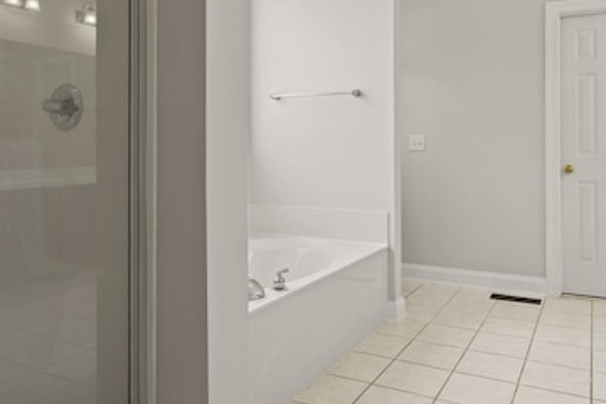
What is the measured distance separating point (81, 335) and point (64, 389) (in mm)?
146

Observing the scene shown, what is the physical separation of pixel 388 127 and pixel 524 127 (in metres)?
1.13

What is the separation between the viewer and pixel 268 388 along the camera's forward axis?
204cm

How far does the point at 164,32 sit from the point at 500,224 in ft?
9.17

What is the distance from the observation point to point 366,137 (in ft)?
10.0

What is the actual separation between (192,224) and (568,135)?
276 centimetres

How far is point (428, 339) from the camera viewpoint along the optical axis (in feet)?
9.15

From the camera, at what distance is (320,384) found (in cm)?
231

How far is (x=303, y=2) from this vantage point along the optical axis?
10.7ft

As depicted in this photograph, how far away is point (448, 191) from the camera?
3746mm

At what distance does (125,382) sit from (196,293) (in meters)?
0.37

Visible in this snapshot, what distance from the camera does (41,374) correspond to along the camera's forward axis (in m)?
1.53

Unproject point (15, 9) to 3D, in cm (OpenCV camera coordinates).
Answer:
(-75, -51, 136)

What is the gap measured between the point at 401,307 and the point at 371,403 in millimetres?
1049

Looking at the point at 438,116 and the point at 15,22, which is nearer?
the point at 15,22

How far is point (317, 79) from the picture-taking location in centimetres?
323

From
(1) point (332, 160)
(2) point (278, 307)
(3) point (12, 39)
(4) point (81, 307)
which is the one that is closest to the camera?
(3) point (12, 39)

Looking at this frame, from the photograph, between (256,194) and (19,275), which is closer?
(19,275)

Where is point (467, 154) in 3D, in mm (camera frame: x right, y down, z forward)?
(1218, -358, 3626)

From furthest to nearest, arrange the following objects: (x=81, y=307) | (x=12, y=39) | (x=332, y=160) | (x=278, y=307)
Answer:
(x=332, y=160) → (x=278, y=307) → (x=81, y=307) → (x=12, y=39)

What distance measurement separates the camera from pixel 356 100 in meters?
3.08

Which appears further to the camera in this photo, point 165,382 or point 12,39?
point 165,382

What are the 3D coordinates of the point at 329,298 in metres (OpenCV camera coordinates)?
(0.13, 0.44, 2.43)
